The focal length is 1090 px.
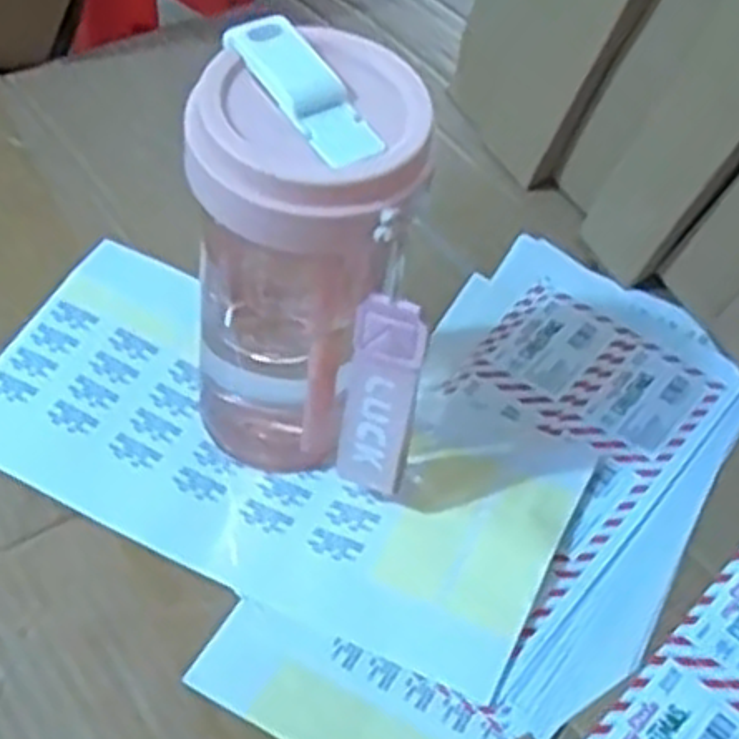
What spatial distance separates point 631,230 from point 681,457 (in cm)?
11.9

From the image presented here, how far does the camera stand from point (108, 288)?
52.5 centimetres

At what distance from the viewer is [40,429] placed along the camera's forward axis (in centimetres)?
47.0

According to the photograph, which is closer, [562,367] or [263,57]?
[263,57]

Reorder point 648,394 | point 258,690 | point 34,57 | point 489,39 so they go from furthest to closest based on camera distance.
1. point 34,57
2. point 489,39
3. point 648,394
4. point 258,690

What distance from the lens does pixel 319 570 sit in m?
0.441

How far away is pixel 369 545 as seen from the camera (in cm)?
44.8

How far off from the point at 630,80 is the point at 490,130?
0.102 m

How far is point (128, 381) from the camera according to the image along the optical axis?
0.492 meters

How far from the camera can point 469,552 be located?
446mm

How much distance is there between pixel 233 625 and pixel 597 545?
157mm

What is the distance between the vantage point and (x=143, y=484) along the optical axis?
1.520ft

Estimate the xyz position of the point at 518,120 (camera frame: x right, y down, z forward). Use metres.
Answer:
(0.078, -0.130, 0.586)

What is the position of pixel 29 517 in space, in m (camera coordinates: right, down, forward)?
(-0.143, 0.062, 0.448)

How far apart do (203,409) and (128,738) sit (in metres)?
0.154

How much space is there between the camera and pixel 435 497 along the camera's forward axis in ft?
1.517

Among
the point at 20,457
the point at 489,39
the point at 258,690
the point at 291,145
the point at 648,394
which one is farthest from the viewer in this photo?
the point at 489,39

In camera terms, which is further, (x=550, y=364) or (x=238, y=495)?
(x=550, y=364)

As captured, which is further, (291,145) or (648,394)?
(648,394)

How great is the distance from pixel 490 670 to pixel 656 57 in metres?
0.280

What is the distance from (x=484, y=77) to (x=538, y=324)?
0.143 m

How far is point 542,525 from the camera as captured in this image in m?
0.454

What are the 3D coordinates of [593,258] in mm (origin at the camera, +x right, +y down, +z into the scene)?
(118, -58, 583)
